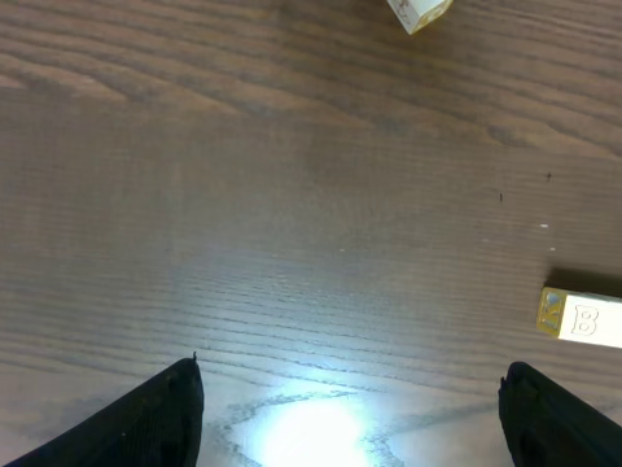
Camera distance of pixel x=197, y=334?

28.9 cm

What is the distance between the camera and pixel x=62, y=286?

28.8 cm

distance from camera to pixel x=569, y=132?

27.9 cm

